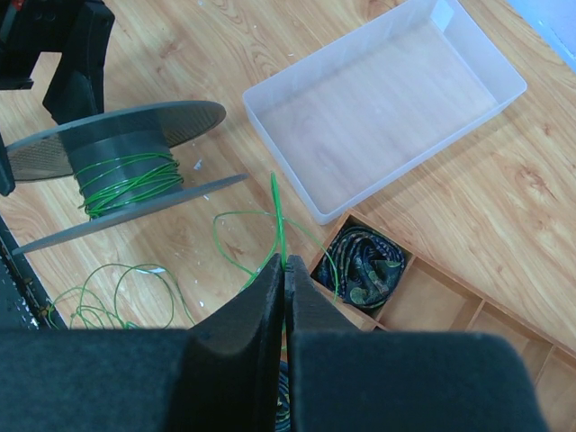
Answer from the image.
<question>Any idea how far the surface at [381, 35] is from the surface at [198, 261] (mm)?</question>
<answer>367 millimetres</answer>
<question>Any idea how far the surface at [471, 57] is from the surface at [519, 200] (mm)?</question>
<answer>194 millimetres</answer>
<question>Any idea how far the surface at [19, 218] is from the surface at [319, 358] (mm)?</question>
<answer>548 millimetres</answer>
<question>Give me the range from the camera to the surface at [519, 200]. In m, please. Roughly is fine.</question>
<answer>0.46 metres</answer>
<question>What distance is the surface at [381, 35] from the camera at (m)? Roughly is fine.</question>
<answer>0.49 metres</answer>
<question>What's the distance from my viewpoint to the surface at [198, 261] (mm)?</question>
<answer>459 millimetres</answer>
